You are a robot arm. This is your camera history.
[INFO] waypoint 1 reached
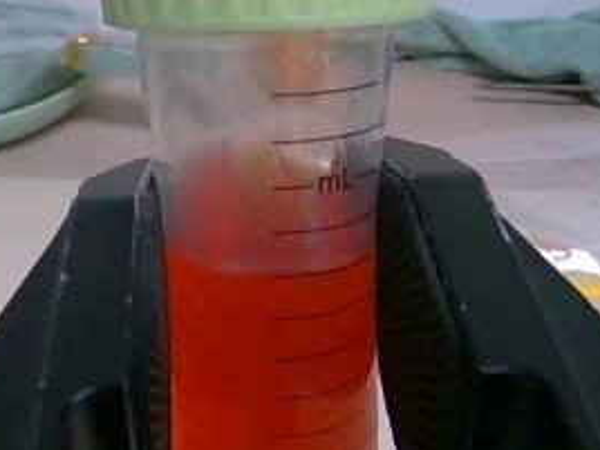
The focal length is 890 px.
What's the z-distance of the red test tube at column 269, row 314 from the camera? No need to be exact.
0.09 m
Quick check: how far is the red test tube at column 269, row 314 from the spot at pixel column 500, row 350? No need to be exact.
0.03 m
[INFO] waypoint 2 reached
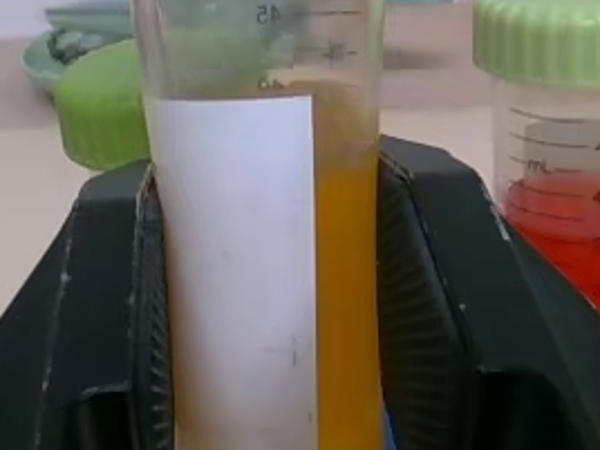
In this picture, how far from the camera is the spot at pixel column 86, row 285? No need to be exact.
0.07 m
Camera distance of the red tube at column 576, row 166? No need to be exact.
0.15 m
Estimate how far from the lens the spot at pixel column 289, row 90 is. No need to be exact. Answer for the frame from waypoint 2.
0.09 m
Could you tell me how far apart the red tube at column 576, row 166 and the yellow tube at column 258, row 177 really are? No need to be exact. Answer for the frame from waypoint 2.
0.08 m
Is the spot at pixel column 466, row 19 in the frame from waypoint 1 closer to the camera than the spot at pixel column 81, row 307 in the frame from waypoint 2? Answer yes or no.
No
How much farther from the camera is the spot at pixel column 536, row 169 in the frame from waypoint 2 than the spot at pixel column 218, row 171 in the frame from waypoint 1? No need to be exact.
0.07 m
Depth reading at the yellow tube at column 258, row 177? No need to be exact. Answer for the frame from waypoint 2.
0.09 m
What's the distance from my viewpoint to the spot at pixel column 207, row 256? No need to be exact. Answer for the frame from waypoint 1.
0.09 m
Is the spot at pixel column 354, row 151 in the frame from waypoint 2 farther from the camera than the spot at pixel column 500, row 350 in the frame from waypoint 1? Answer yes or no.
Yes
